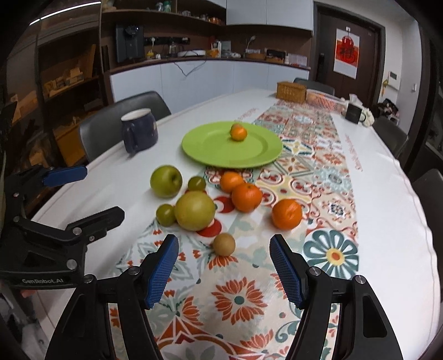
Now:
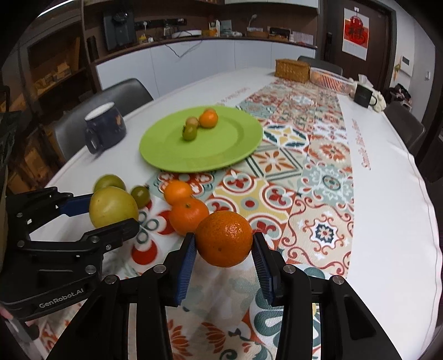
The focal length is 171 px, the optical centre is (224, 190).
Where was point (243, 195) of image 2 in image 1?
[277, 186]
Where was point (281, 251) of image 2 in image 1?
[312, 220]
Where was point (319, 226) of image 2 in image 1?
[332, 205]
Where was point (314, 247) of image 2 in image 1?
[332, 217]
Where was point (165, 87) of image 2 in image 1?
[171, 104]
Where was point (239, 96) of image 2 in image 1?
[251, 115]
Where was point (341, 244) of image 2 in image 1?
[349, 217]
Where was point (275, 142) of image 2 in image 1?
[290, 151]
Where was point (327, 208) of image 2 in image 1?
[335, 195]
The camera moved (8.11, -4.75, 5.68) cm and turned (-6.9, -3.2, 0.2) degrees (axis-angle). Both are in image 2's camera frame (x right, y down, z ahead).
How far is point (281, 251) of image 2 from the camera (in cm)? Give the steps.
Same point in image 1: (312, 220)
Lens distortion: too large to triangulate
Depth by eye ≈ 16.4 cm
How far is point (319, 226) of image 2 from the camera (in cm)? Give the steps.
Same point in image 1: (332, 205)
Lens distortion: too large to triangulate
Depth by eye ≈ 17.9 cm
